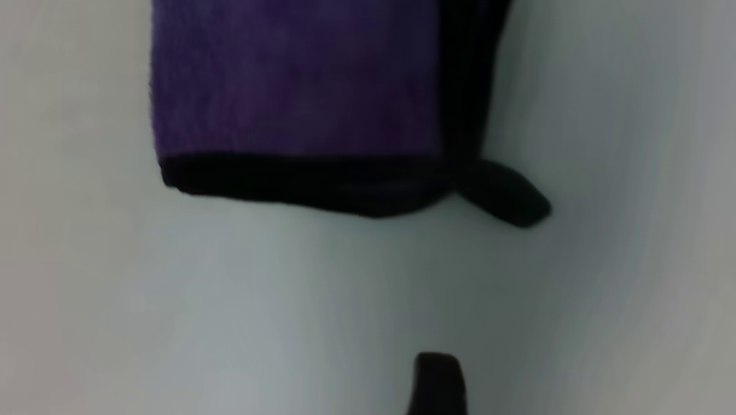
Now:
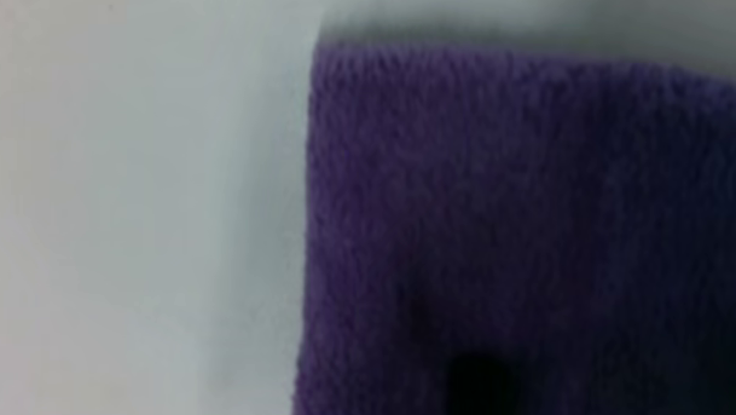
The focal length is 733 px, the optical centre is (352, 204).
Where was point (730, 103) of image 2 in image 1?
out of view
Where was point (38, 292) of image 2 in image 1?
[29, 10]
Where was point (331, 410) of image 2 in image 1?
[188, 57]
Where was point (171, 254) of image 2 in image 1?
out of view
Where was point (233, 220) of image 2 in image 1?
out of view
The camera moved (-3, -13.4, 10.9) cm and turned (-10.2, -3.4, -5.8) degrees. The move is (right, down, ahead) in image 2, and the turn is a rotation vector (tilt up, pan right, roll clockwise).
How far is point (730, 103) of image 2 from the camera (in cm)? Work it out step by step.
In image 1: out of view, so can't triangulate
Estimated depth ≈ 11.4 cm
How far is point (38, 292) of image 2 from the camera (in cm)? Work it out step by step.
In image 1: (29, 10)
Lens distortion: small
With the camera's turn undone = (29, 10) rotated by (10.2, 3.4, 5.8) degrees = (88, -163)
Disparity in y = -163 - 292 = -455 px
Pixels from centre = -163 - 204 = -367 px
Depth = (focal length × move down - pixels from centre × move ahead) / disparity = (733 × (-13.4) - (-367) × 10.9) / (-455) = (-9822.2 - (-4000.3)) / (-455) = -5821.9 / (-455) = 12.8 cm
